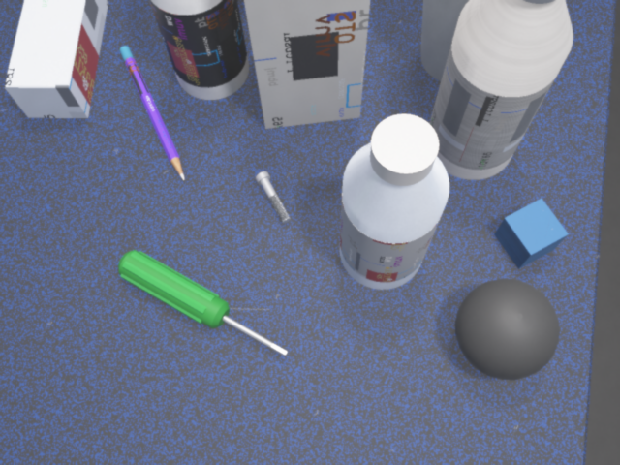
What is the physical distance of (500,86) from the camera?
0.340 meters

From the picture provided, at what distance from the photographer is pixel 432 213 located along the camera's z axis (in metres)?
0.322

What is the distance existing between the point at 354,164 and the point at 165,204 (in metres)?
0.162

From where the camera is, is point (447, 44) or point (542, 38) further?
point (447, 44)

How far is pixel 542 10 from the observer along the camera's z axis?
0.308 m

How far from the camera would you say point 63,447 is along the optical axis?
1.253 feet

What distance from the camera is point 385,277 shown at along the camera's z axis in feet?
1.277

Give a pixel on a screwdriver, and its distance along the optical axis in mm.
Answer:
(181,294), 394 mm

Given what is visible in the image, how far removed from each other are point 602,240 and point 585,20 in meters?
0.770

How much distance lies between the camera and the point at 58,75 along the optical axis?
431mm

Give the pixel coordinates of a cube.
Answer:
[530, 233]

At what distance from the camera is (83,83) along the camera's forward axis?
45.4 centimetres

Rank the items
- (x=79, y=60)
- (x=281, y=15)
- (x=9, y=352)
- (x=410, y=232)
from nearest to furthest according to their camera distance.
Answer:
1. (x=410, y=232)
2. (x=281, y=15)
3. (x=9, y=352)
4. (x=79, y=60)

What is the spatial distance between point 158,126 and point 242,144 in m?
0.059

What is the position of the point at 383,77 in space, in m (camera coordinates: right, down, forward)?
(0.052, -0.111, 0.470)

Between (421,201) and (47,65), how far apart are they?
0.274m

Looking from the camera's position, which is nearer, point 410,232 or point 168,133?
point 410,232

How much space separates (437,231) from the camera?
16.77 inches

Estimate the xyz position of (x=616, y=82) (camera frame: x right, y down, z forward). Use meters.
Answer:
(0.600, -0.293, 1.286)
